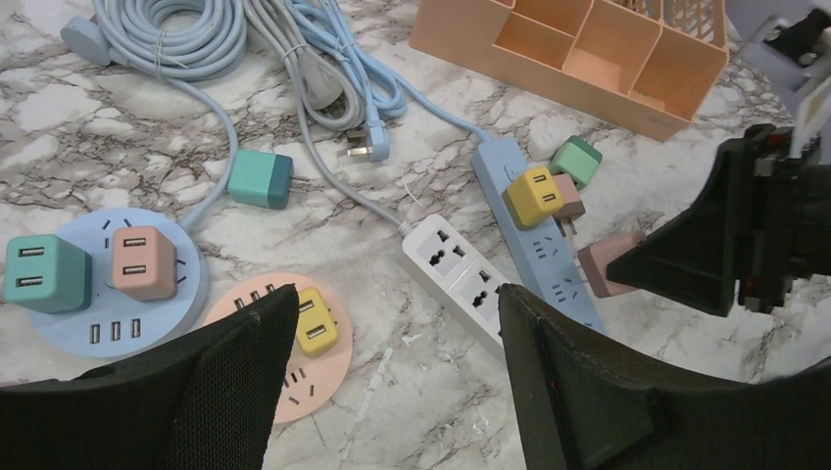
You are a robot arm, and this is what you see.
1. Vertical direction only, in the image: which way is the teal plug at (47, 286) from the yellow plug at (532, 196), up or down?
Down.
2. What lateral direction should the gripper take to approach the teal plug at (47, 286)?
Left.
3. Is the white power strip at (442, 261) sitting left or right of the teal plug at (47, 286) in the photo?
Right.
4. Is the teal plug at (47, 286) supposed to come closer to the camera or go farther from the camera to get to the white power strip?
Farther.
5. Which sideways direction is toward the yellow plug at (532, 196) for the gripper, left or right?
Right.
